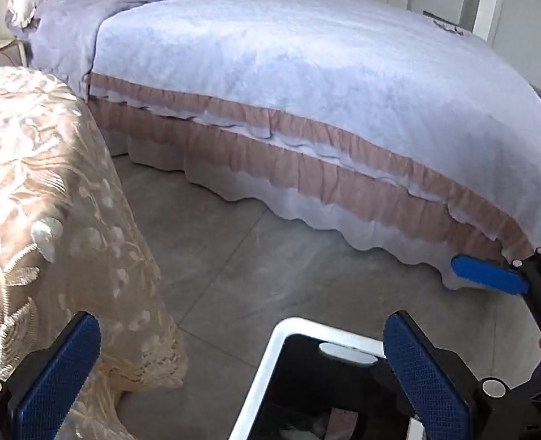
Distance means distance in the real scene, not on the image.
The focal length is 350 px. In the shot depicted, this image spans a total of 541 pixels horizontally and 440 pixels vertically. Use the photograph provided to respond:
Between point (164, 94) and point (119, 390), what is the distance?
2.476 feet

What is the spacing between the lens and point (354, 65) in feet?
2.115

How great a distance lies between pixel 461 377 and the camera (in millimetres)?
74

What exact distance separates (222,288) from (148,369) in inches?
18.17

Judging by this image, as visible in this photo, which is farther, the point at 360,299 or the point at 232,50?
the point at 360,299

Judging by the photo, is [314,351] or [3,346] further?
[314,351]

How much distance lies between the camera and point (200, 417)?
557mm

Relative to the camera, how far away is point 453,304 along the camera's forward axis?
0.801m

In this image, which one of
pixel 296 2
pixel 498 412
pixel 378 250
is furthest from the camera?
pixel 296 2

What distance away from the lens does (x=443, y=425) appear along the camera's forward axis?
68 millimetres

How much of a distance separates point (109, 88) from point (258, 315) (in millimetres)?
789

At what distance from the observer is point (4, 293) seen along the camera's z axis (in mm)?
115

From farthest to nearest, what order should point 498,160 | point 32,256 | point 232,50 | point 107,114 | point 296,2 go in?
1. point 296,2
2. point 107,114
3. point 232,50
4. point 498,160
5. point 32,256

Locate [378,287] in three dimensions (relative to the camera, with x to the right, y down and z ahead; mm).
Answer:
(270, 166, 826)

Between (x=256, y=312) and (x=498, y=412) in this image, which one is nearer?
(x=498, y=412)

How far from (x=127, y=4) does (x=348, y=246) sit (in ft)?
3.387

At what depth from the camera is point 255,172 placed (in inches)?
35.52

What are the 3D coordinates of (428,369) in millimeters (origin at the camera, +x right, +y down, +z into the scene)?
(44, 40, 82)

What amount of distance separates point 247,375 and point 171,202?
55.6 centimetres

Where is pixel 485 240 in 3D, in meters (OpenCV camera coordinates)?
(0.497, 0.045, 0.693)

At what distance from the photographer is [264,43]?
700 mm

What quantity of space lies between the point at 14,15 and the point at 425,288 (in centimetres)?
165.7

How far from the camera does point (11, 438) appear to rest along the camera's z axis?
1.92 inches
